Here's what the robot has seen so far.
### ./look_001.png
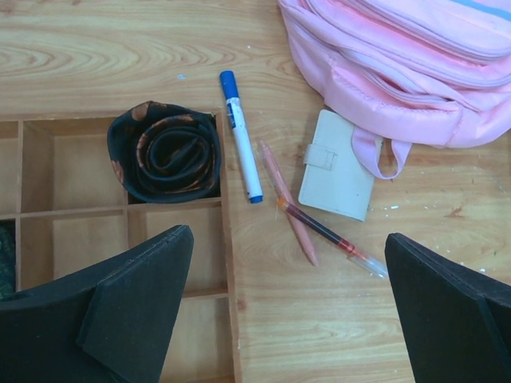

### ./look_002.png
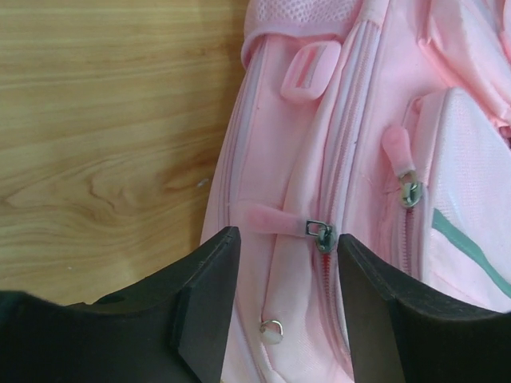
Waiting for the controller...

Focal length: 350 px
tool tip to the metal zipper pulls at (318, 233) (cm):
1.5
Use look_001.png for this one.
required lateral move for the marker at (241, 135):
left
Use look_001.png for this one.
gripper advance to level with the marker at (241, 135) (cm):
19.2
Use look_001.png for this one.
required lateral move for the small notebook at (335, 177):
right
